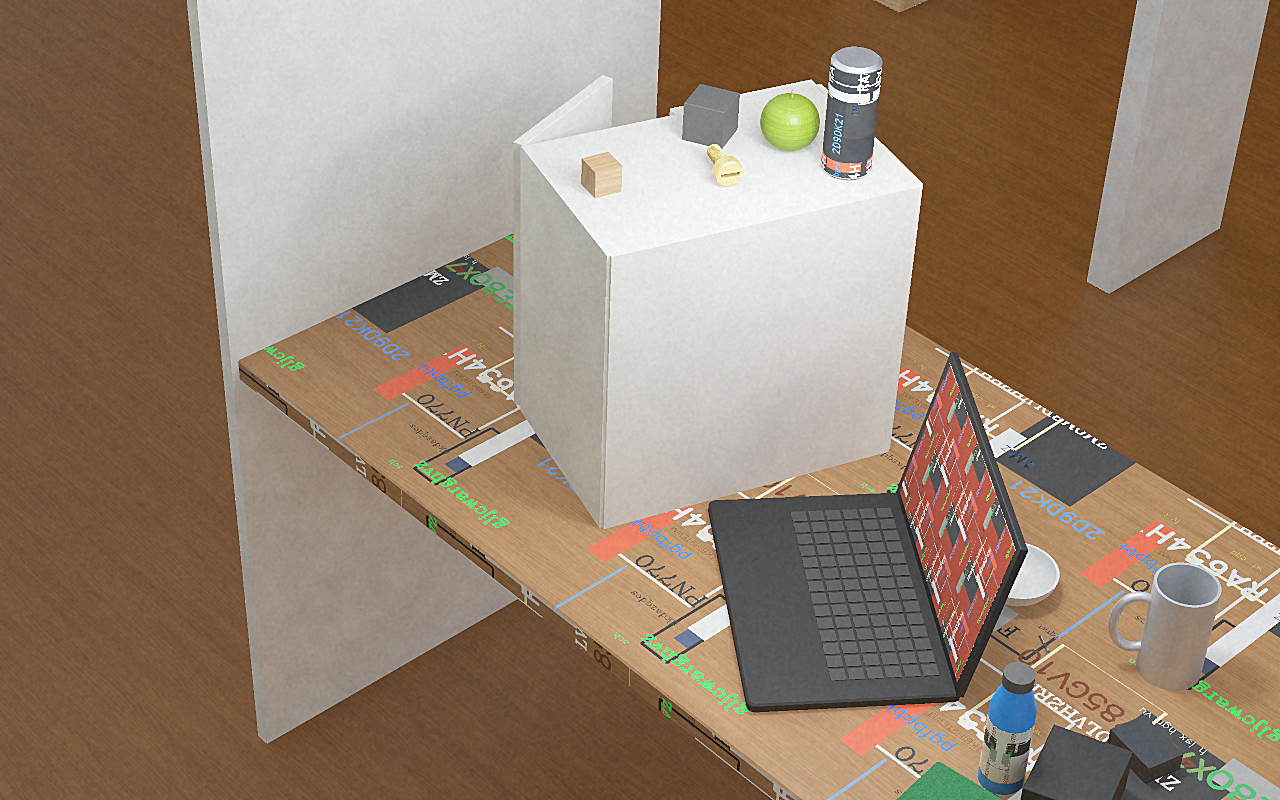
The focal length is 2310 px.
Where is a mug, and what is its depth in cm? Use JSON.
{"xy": [1172, 625], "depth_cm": 229.5}
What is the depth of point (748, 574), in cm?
244.6
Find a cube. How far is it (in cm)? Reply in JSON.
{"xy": [601, 175], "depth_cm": 237.2}
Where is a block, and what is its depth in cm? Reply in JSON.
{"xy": [710, 116], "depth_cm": 245.2}
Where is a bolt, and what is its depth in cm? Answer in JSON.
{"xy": [724, 166], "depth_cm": 239.3}
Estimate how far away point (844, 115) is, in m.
2.379
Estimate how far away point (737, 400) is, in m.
2.490
